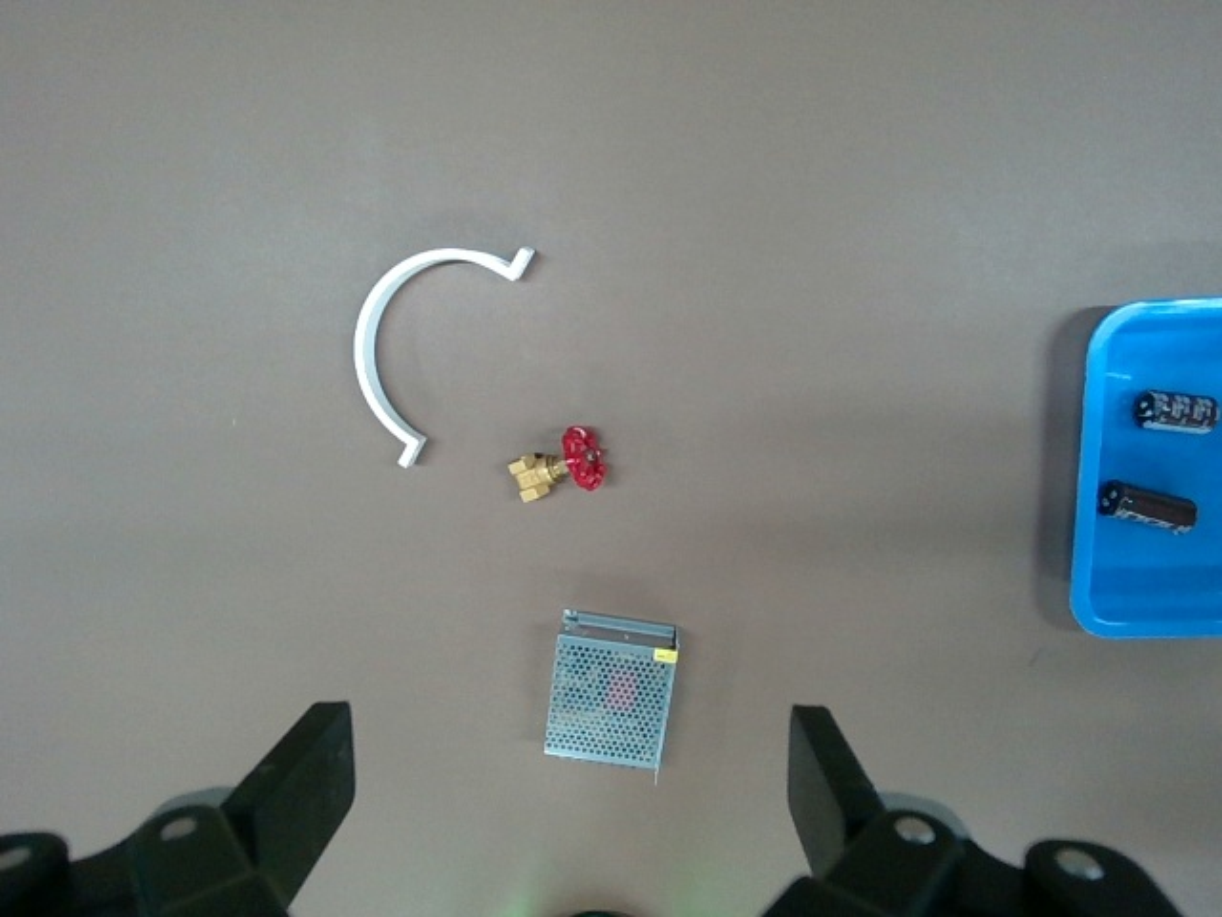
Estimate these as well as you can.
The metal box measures 9.8 centimetres across.
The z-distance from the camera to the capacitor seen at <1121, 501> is 56.9 centimetres.
